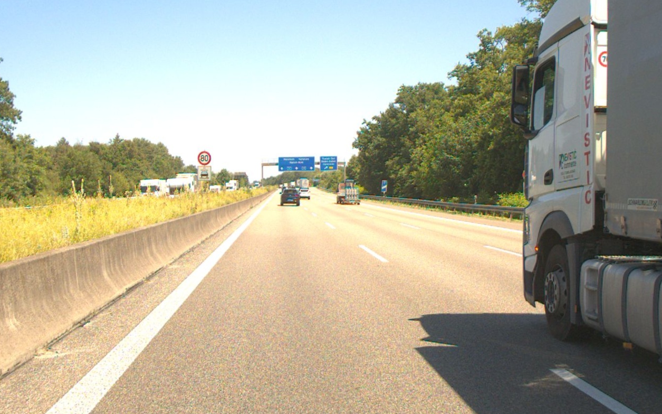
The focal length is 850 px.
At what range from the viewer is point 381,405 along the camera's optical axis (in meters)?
6.36

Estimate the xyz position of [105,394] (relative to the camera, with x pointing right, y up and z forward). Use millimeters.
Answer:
(-1749, -1380, 6568)

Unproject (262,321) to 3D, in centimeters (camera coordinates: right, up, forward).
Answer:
(-83, -134, 1046)

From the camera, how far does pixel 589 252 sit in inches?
344

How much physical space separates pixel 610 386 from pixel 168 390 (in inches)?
141

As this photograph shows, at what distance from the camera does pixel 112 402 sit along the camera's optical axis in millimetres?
6303

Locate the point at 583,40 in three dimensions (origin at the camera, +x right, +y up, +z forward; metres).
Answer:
(2.53, 1.59, 8.63)

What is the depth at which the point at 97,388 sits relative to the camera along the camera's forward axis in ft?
22.2

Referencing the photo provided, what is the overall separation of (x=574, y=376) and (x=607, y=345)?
2.53 feet

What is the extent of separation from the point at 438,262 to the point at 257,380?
13.0m

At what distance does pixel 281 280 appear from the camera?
15.6 m

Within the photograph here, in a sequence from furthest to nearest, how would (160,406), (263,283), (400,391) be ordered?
(263,283) > (400,391) > (160,406)

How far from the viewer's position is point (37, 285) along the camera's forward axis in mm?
8594

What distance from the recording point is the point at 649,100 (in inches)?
275

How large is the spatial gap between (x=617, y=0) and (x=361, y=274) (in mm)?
9911

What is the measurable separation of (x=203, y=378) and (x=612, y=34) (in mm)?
4692

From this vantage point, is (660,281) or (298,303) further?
(298,303)

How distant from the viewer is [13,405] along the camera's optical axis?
6.11 m

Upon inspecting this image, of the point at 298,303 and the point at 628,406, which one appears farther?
the point at 298,303

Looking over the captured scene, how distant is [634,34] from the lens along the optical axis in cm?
735

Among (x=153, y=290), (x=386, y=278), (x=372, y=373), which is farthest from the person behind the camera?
(x=386, y=278)

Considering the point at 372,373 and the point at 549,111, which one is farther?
the point at 549,111

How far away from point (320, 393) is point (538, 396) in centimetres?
169
